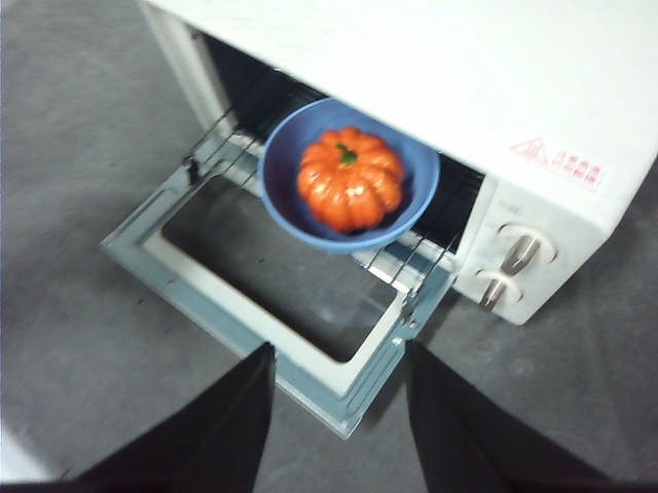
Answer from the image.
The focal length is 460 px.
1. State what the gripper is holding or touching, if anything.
Nothing; its fingers are empty.
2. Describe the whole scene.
A white toaster oven with its glass door folded down sits on a dark grey surface. A blue bowl holding an orange pumpkin rests on the rack at the oven's opening. Two dark gripper fingers reach in from the bottom of the view.
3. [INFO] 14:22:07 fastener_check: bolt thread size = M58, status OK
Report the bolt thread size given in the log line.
M58
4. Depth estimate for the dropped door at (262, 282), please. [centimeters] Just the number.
45.4
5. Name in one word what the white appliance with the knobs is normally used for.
Cooking
